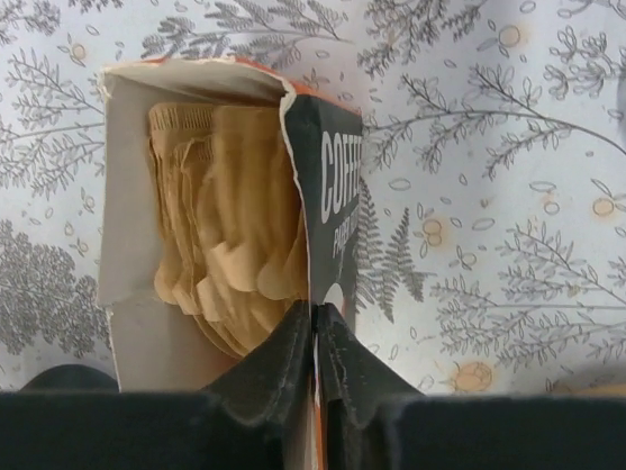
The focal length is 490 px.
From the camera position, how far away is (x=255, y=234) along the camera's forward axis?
6.00 inches

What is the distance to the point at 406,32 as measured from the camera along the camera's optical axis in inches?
9.07

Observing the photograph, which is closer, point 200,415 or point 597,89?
point 200,415

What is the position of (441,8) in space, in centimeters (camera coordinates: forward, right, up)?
(22.5, 5.9, 10.4)

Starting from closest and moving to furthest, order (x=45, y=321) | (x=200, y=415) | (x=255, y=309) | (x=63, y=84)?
(x=200, y=415) → (x=255, y=309) → (x=63, y=84) → (x=45, y=321)

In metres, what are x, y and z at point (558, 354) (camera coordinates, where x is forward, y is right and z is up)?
(0.241, 0.124, -0.060)

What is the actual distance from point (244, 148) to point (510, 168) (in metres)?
0.137

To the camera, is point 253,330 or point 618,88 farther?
point 618,88

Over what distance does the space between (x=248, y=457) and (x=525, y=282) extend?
0.729 feet

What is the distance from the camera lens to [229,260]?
150 millimetres

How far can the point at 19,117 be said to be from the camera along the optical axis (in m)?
0.286

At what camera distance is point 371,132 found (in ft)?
0.794

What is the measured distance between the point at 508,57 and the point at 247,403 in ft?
0.681

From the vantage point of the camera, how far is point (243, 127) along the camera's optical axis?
0.522 feet

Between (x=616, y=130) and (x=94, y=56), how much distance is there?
26.5 cm

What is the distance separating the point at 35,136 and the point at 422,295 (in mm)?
239

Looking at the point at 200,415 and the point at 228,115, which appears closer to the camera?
the point at 200,415

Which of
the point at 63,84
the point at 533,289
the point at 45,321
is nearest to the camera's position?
the point at 533,289

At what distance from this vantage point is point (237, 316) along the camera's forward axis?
15.5 cm

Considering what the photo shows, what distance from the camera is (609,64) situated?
0.701ft

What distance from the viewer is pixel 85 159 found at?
0.281 meters

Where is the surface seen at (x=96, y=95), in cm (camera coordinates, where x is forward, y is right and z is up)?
(27.2, -12.0, 7.7)

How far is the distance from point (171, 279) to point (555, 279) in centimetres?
18.1
